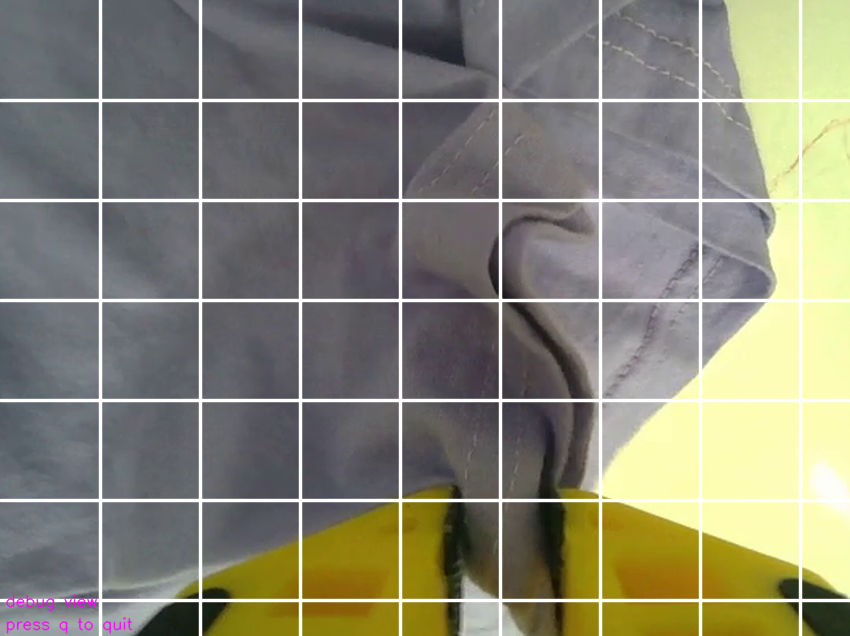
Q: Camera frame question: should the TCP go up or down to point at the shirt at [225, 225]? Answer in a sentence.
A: Move up in the image.
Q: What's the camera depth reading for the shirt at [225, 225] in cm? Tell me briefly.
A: Roughly 12.6 cm.
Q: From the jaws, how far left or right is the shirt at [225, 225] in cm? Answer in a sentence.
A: That's 5.6 cm to the left.
